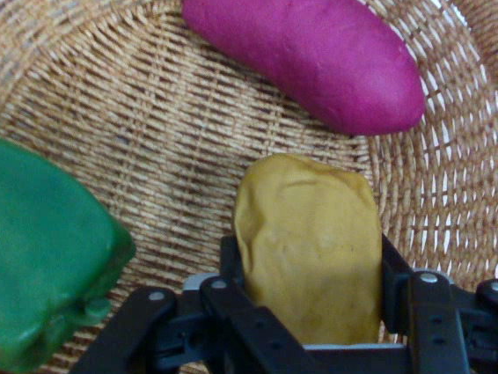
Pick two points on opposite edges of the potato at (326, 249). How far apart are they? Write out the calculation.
Actual size: about 4.5 cm
Opposite edges: (239, 248), (381, 250)
Size in the image = sqrt((381 - 239)^2 + (250 - 248)^2) = 142 px
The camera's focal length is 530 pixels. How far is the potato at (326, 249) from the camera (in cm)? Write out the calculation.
Distance = focal length * actual size / size in the image = 530 * 4.5 / 142 = 16.8 cm
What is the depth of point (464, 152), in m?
0.225
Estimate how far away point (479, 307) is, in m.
0.140
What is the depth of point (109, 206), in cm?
24.0
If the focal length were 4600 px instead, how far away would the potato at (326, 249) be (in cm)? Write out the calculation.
Distance = focal length * actual size / size in the image = 4600 * 4.5 / 142 = 145.8 cm
